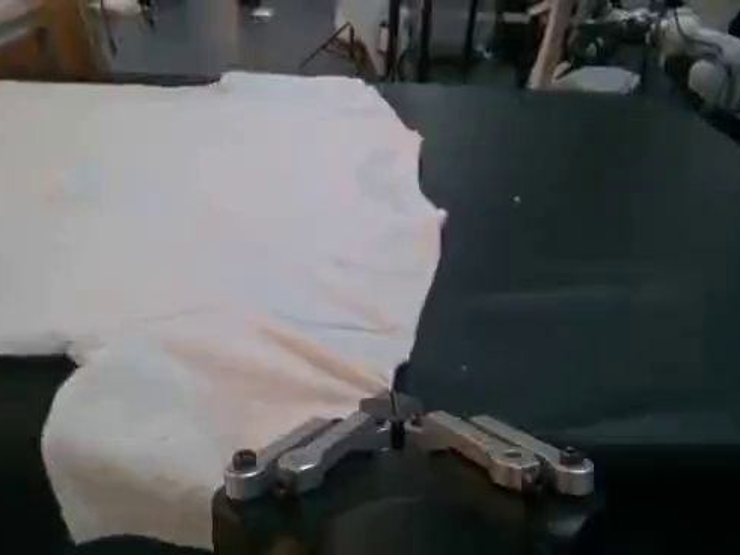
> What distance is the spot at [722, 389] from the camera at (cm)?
Maybe 24.3 centimetres.
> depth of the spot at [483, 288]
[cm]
The depth is 30.1 centimetres.
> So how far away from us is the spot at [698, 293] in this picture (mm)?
It's about 301 millimetres away.
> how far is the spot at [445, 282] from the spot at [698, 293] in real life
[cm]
The distance is about 15.7 centimetres.
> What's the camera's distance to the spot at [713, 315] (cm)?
The camera is 28.5 centimetres from the spot at [713, 315].
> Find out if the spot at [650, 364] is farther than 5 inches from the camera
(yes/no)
Yes.
